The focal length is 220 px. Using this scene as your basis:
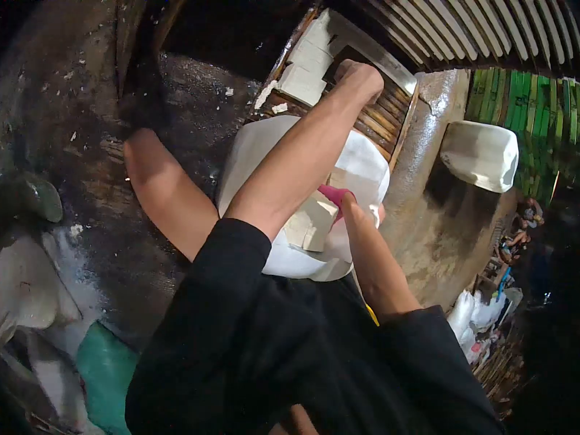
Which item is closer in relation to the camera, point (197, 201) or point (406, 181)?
point (197, 201)

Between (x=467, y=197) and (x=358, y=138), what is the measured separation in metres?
1.542

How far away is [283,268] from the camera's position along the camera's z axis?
1.115 feet

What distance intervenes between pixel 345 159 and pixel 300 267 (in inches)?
7.43

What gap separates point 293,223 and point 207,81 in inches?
19.32

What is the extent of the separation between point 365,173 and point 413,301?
22.3cm

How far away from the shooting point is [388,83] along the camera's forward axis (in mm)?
701

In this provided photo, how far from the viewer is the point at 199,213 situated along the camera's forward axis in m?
0.433

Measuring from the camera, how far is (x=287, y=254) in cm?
33.6

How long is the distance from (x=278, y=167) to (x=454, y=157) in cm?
108.6

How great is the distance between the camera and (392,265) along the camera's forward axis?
0.282 meters

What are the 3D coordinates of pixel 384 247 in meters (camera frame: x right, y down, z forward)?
(0.143, 0.045, 0.313)

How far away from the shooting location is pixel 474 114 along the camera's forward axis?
90.7 cm

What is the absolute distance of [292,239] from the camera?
56.1cm

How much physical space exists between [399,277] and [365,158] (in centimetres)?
20.6

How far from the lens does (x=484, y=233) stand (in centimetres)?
165.9

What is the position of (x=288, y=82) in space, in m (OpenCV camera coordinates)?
(-0.008, -0.388, 0.557)

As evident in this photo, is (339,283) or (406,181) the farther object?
(406,181)

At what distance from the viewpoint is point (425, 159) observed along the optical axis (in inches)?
35.26

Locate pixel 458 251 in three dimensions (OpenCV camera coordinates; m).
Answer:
(1.409, 0.284, 1.470)
